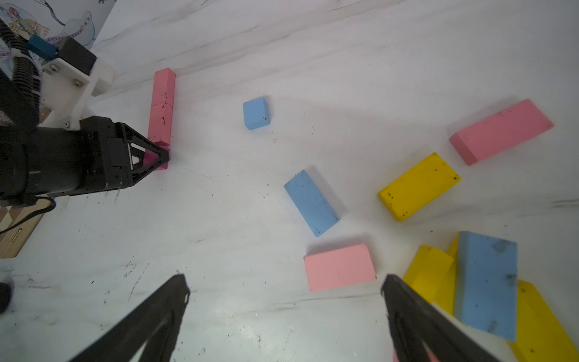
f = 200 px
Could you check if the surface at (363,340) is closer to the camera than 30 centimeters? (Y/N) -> Y
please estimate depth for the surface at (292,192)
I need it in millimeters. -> The surface at (292,192) sits about 215 millimeters away.
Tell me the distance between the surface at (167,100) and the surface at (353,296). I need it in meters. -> Best guess: 0.343 meters.
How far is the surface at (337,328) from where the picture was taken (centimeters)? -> Depth: 18.7 centimeters.
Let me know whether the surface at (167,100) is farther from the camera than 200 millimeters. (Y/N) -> Y
